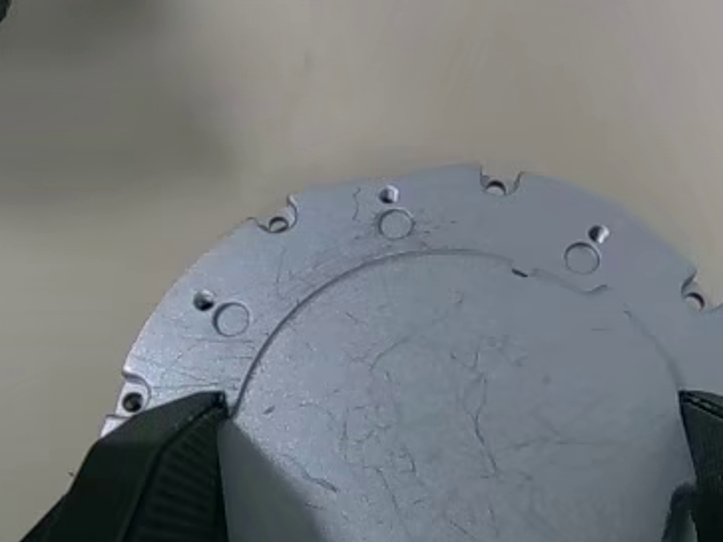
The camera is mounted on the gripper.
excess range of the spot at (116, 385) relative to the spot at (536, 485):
4 cm
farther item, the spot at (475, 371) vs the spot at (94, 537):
the spot at (475, 371)
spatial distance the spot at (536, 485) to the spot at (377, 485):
2 cm
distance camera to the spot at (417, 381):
9 cm
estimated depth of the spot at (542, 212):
11 cm
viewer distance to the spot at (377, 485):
9 cm
